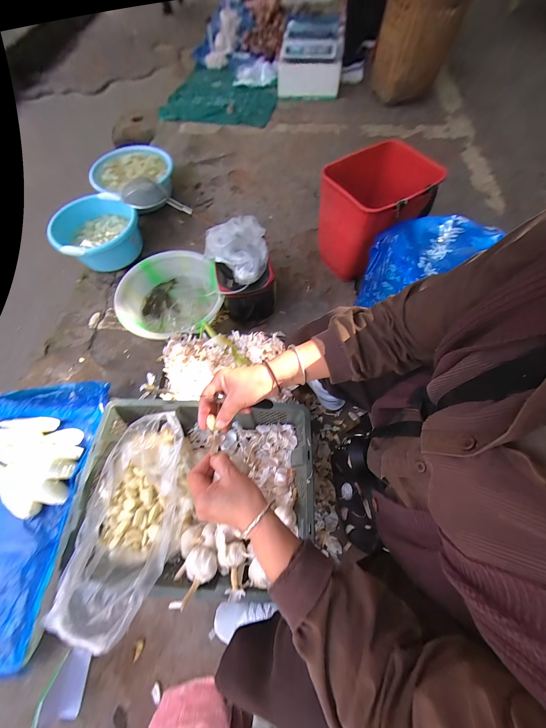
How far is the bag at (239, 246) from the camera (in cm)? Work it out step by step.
Edge pixels: (239, 215), (239, 286)
Actual size ≈ 24.1 cm
Size in pixels = 286 - 215 = 71 px
Focal length ≈ 240 px
Depth = focal length × actual size / size in pixels = 240 × 24.1 / 71 = 81.5 cm
